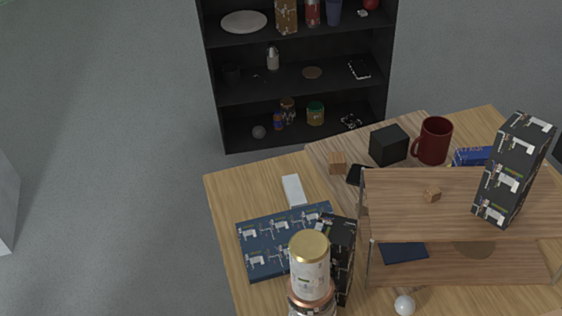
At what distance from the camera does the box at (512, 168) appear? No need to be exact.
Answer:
0.77m
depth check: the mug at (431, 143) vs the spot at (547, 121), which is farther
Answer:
the spot at (547, 121)
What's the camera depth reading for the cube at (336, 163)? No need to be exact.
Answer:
1.19m
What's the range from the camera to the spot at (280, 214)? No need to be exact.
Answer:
1.11m
